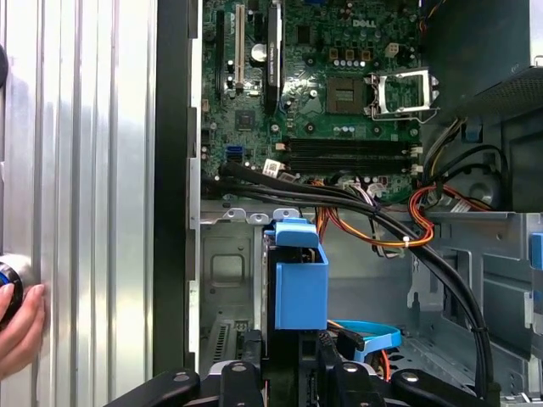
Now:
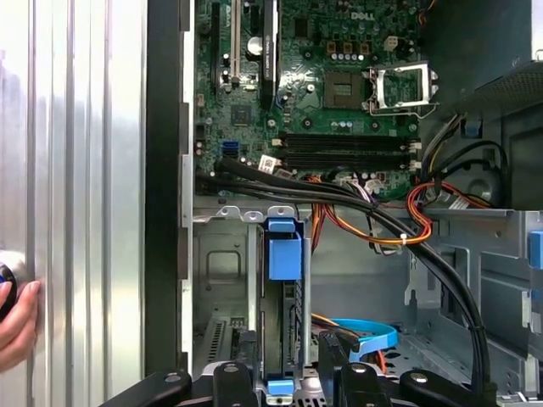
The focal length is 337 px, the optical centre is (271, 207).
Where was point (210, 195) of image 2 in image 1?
[215, 199]
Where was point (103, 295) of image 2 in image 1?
[108, 298]
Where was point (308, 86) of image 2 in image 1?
[311, 91]
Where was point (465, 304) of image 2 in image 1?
[468, 306]
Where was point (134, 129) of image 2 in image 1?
[140, 134]
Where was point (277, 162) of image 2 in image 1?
[281, 166]
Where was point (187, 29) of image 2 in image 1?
[195, 36]
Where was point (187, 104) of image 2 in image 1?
[194, 109]
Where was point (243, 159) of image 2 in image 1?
[247, 164]
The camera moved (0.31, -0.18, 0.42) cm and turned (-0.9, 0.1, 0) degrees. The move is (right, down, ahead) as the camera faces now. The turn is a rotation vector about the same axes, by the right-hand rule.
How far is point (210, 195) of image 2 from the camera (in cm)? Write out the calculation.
In image 1: (215, 199)
Lens distortion: small
With the camera's turn undone = (215, 199) rotated by (0.9, -0.1, 0) degrees = (214, 194)
Shift in x = 214 - 210 = 4 px, too small to triangulate
Estimated depth: about 35.1 cm
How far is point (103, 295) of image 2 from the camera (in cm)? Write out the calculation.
In image 1: (108, 298)
Lens distortion: small
With the camera's turn undone = (108, 298) rotated by (0.9, -0.1, 0) degrees = (108, 292)
Shift in x = 108 - 103 = 5 px, too small to triangulate
Estimated depth: about 35.9 cm
